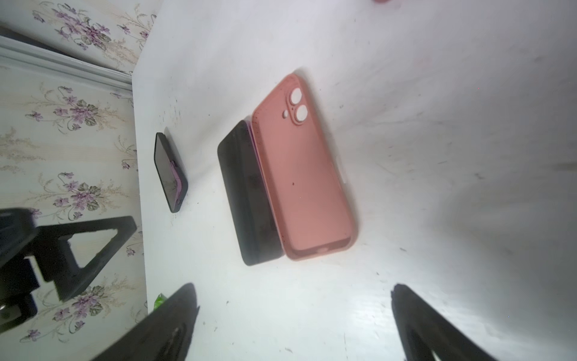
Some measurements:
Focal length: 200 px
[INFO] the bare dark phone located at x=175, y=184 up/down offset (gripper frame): down by 7.6 cm
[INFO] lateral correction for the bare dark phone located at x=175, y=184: left
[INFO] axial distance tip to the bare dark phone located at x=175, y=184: 24.5 cm
